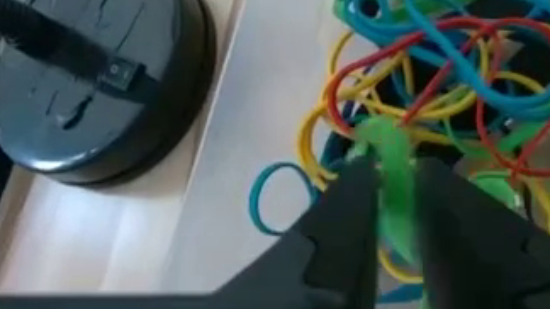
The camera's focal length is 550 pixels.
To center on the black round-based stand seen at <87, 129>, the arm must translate left.
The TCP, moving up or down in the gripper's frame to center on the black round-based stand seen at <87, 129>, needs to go 2 inches down.
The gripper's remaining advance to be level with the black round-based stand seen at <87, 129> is 5 inches.
